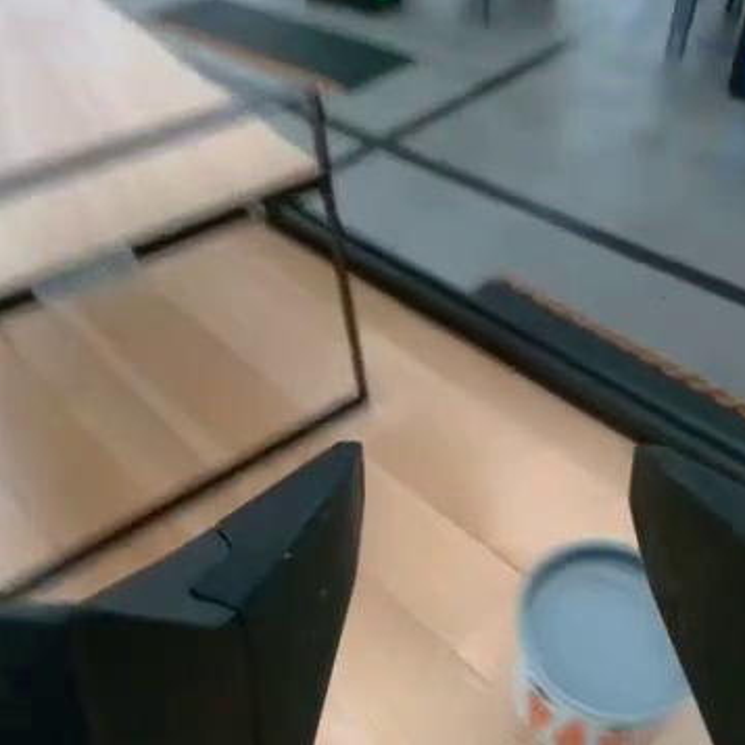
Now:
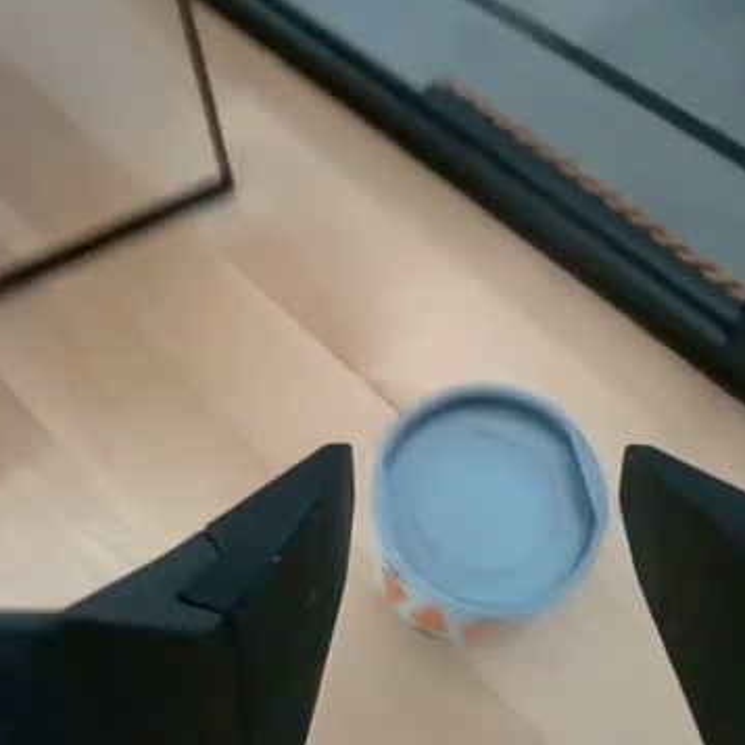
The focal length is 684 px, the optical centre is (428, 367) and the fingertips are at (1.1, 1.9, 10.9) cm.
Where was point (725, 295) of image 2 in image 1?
out of view
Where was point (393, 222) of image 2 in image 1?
[493, 416]
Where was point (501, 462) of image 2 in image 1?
[615, 606]
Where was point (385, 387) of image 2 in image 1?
[508, 553]
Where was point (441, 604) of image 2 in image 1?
[583, 715]
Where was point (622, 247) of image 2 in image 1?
[686, 420]
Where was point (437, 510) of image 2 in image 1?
[569, 644]
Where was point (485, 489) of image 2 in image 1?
[605, 623]
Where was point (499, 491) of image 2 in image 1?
[616, 625]
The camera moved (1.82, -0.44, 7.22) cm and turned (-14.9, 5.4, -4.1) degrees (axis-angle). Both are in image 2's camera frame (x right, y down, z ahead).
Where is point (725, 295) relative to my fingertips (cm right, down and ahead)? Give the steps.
In image 1: out of view, so can't triangulate
Depth by eye ≈ 27.5 cm
Right of the camera = (x - centre x) × depth / focal length = (725 - 428) × 27.5 / 684 = 11.9 cm
Down from the camera = (y - centre y) × depth / focal length = (295 - 367) × 27.5 / 684 = -2.9 cm
Offset = (right, down, depth) - fingertips = (11.9, -2.9, 27.5) - (1.1, 1.9, 10.9) = (10.8, -4.8, 16.6) cm
Between the fingers? no
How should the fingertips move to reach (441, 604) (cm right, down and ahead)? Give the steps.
In image 1: (583, 715)
Lens distortion: small
With the camera's turn undone = (583, 715) rotated by (14.9, -5.4, 4.1) degrees = (489, 517)
Shift in y = 517 - 604 = -87 px
Pixels from centre = 517 - 367 = 150 px
Depth = (focal length × move down - pixels from centre × move ahead) / shift = (684 × (-0.44) - 150 × 7.22) / (-87) = (-300.96 - 1083) / (-87) = -1383.96 / (-87) = 15.9 cm
Right of the camera = (x - centre x) × depth / focal length = (441 - 428) × 15.9 / 684 = 0.3 cm
Down from the camera = (y - centre y) × depth / focal length = (604 - 367) × 15.9 / 684 = 5.5 cm
Offset = (right, down, depth) - fingertips = (0.3, 5.5, 15.9) - (1.1, 1.9, 10.9) = (-0.8, 3.6, 5.0) cm
Between the fingers? no
